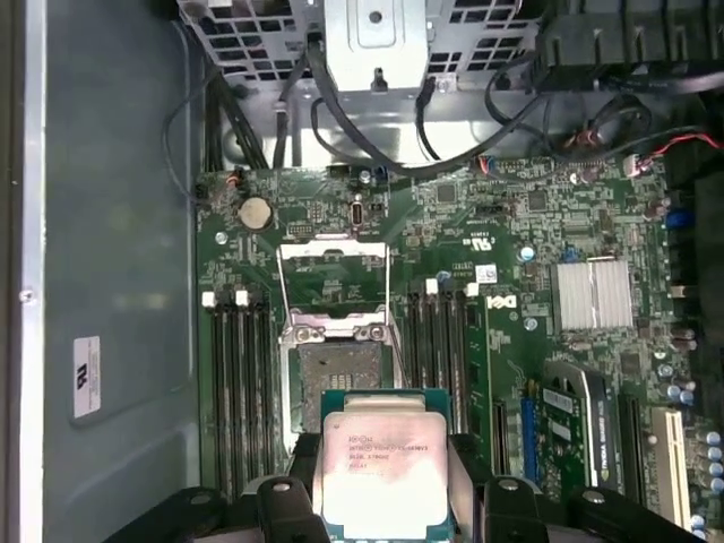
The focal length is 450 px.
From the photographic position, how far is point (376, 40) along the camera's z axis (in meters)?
0.212

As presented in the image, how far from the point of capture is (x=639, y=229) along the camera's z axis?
0.284m

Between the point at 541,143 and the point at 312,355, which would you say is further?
the point at 541,143

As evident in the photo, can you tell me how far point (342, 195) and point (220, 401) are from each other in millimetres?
151

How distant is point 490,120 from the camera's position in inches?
12.01

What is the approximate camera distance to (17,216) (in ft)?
0.460

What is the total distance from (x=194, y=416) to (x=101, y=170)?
0.159 meters

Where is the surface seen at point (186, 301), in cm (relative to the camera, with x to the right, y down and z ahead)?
(-10.7, 1.5, 27.7)

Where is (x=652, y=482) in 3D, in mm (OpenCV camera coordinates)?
(179, 126, 271)

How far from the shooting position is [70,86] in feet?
0.572

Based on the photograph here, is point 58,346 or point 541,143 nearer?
point 58,346

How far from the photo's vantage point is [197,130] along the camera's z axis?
1.000 feet

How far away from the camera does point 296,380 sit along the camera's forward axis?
11.02 inches

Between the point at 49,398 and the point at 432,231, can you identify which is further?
the point at 432,231

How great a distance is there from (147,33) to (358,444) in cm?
23.6

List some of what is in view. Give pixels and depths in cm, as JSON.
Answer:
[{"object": "cpu cover", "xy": [336, 326], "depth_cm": 27.5}]

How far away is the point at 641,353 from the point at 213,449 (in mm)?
275

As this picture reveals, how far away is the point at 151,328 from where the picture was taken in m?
0.231
